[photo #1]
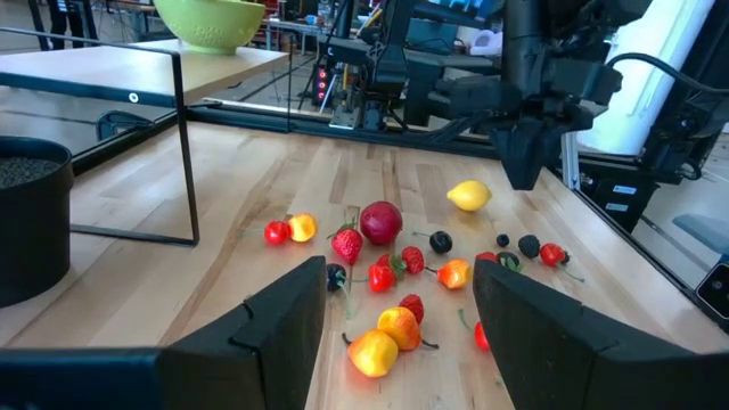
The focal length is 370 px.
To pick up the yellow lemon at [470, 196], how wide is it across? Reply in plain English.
The real-world width of the yellow lemon at [470, 196] is close to 48 mm.

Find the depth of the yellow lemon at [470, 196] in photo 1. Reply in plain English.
The camera is separated from the yellow lemon at [470, 196] in photo 1 by 518 mm.

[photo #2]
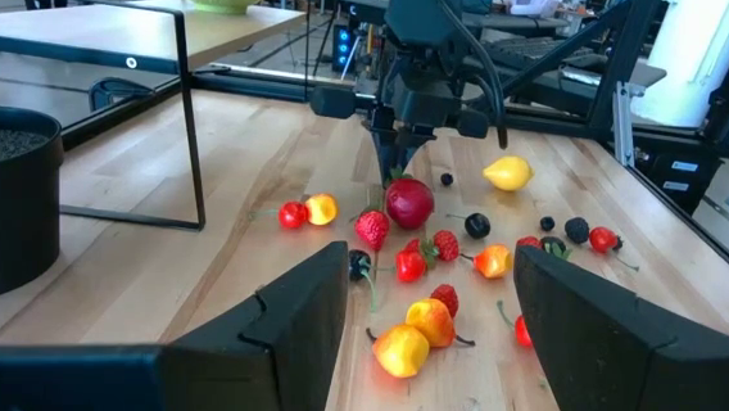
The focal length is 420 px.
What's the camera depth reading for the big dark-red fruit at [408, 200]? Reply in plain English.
The big dark-red fruit at [408, 200] appears at a camera distance of 416 mm.

